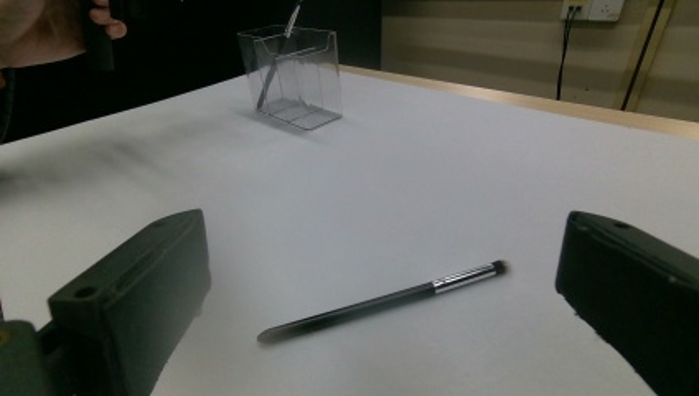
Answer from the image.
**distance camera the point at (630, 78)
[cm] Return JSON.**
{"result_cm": 122.9}

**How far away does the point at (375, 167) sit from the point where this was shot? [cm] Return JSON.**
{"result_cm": 34.1}

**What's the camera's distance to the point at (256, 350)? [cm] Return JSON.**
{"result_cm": 19.1}

